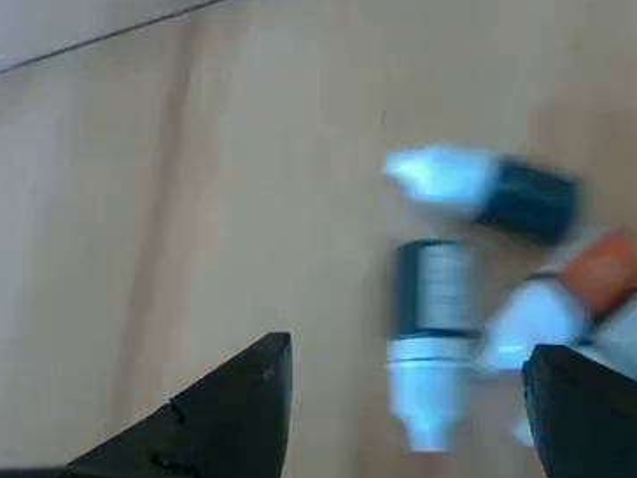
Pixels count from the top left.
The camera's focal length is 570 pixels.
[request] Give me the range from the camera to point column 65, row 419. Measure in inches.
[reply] around 5.7 in
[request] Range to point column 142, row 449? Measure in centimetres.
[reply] around 6.2 cm
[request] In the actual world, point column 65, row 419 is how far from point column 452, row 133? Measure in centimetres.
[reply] around 13.1 cm
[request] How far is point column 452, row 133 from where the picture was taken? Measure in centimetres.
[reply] around 16.9 cm
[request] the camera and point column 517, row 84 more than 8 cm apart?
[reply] yep
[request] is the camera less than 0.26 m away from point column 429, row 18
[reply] yep
